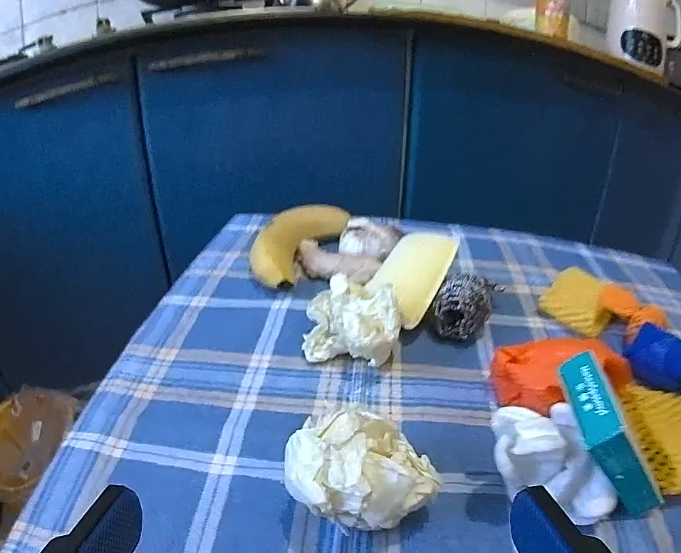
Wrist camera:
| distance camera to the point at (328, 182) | 65.7 cm |
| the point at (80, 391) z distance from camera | 68.1 cm |
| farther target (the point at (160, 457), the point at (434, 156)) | the point at (434, 156) |
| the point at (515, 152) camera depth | 71.1 cm |
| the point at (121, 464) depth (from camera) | 20.1 cm |
